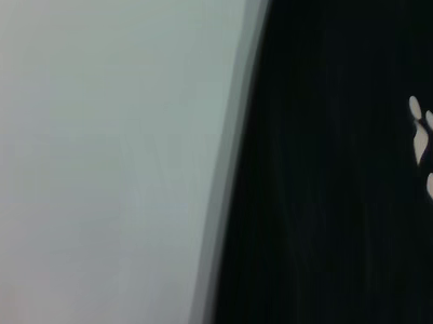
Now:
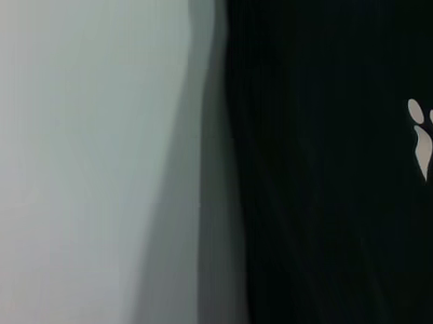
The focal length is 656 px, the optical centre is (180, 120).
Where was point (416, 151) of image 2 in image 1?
[414, 141]
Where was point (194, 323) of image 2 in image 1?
[220, 241]
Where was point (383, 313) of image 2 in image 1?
[372, 275]
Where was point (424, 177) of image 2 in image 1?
[417, 165]
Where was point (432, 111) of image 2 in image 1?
[428, 112]
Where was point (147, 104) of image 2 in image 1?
[202, 39]
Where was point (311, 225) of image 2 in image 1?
[326, 179]
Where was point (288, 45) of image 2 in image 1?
[328, 14]
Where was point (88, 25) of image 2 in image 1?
out of view
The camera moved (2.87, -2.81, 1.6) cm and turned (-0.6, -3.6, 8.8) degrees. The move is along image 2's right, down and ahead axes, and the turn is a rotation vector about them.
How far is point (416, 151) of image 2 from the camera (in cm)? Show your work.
In image 1: (414, 141)
Lens distortion: small
With the camera's turn undone = (414, 141) rotated by (0.6, 3.6, -8.8) degrees = (461, 94)
Shift in y = 94 - 151 = -57 px
Pixels from centre = 94 - 120 = -26 px
Depth = (focal length × move down - pixels from centre × move ahead) / shift = (656 × (-2.81) - (-26) × 1.6) / (-57) = (-1843.36 - (-41.6)) / (-57) = -1801.76 / (-57) = 31.6 cm
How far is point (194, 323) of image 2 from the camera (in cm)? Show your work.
In image 1: (220, 241)
Lens distortion: small
With the camera's turn undone = (220, 241) rotated by (0.6, 3.6, -8.8) degrees = (279, 224)
Shift in y = 224 - 323 = -99 px
Pixels from centre = 224 - 120 = 104 px
Depth = (focal length × move down - pixels from centre × move ahead) / shift = (656 × (-2.81) - 104 × 1.6) / (-99) = (-1843.36 - 166.4) / (-99) = -2009.76 / (-99) = 20.3 cm
